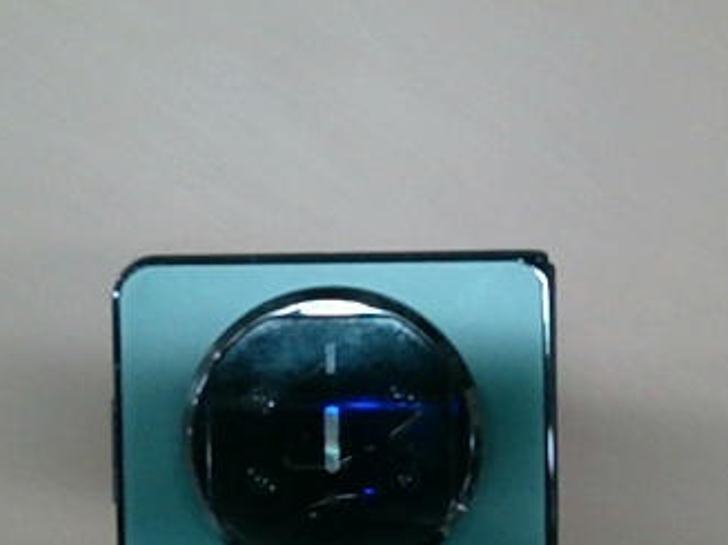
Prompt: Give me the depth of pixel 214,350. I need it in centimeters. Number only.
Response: 13.0

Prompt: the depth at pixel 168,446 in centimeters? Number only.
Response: 13.1

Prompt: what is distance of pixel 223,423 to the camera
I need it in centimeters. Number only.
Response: 12.7

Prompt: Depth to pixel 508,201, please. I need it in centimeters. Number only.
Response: 19.7

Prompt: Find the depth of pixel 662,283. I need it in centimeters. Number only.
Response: 19.7

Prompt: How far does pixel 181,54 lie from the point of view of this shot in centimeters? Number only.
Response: 19.7

